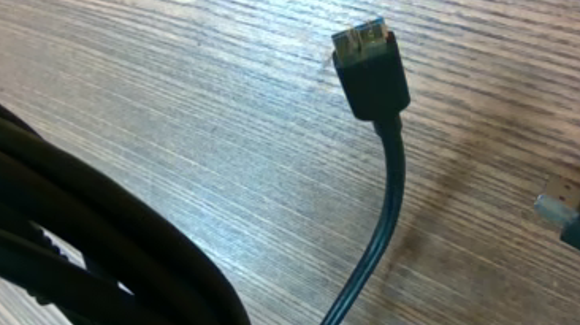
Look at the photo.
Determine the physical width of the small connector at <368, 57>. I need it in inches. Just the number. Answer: 0.5
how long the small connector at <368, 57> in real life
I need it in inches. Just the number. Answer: 0.9
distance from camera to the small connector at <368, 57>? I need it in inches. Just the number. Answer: 4.5
